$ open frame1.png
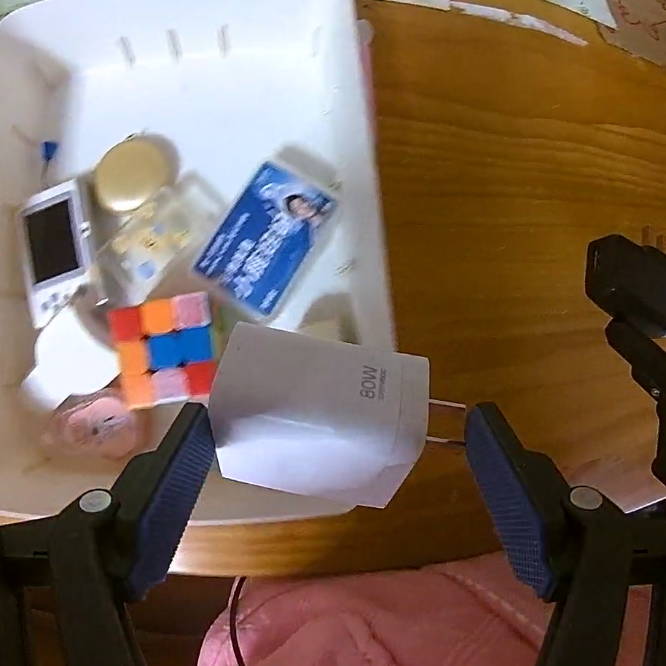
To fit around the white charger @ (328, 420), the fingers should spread 0.059 meters.
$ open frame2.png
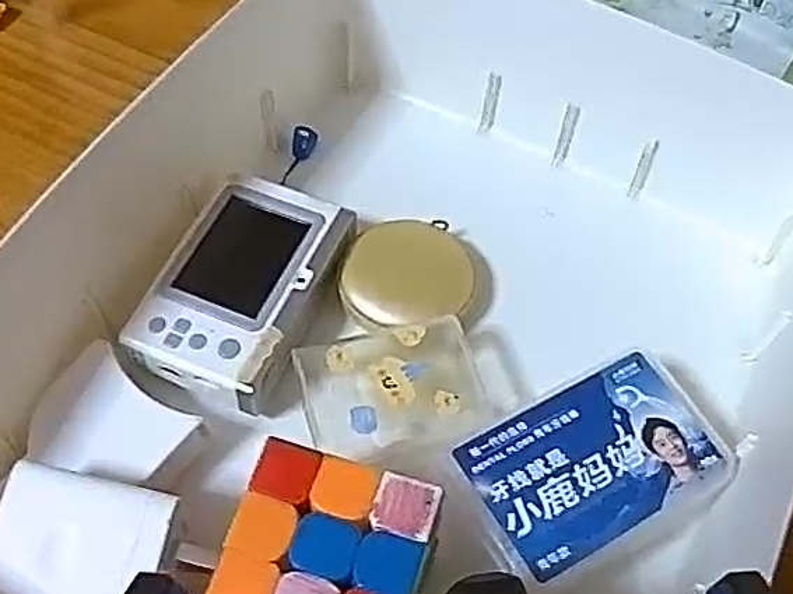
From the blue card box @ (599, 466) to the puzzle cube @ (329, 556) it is 0.094 meters.
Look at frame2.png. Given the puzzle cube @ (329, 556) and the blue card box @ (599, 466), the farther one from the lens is the blue card box.
